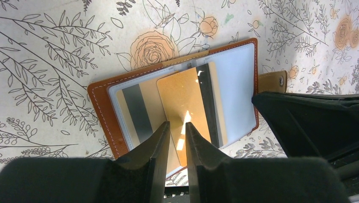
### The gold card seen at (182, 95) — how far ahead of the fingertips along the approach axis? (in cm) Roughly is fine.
2 cm.

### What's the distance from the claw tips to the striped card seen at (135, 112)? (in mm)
36 mm.

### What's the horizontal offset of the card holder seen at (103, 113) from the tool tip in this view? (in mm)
Left 52 mm.

